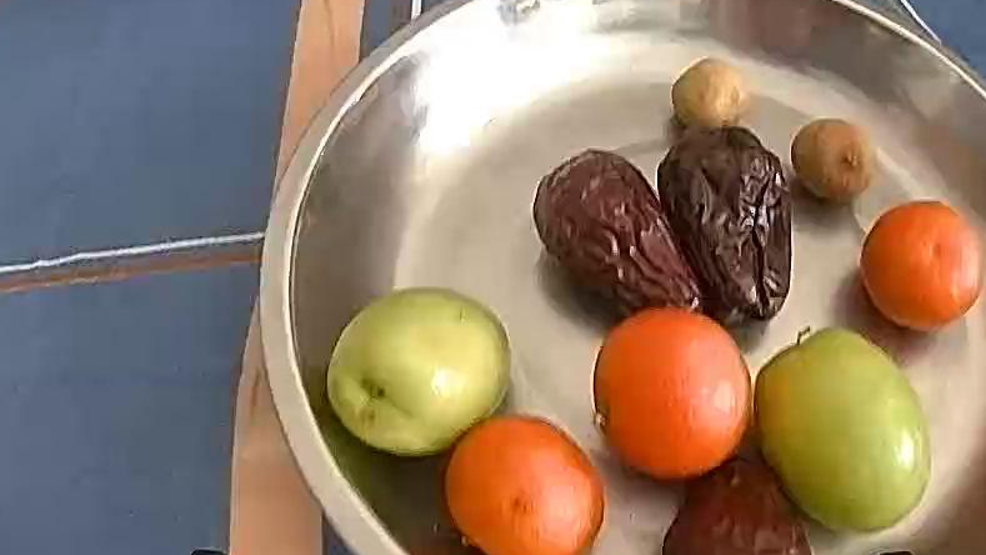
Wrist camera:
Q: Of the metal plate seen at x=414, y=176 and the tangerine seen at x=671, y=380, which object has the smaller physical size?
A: the tangerine
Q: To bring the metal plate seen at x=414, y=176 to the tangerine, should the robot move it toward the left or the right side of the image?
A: right
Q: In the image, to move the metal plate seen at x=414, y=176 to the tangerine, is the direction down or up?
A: down
